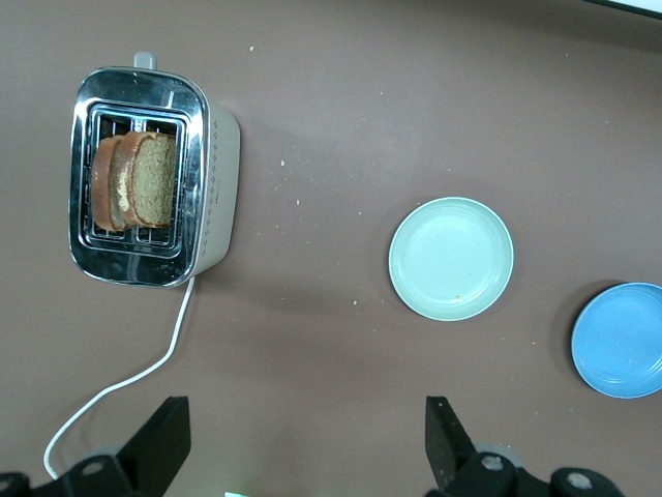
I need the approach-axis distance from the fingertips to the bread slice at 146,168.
about 0.279 metres
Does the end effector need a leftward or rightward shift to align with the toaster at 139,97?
left
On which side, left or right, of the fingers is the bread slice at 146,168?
left
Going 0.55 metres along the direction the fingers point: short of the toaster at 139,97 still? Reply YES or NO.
NO
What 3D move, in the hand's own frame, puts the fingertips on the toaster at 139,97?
left by 0.206 metres; up by 0.209 metres; forward by 0.294 metres
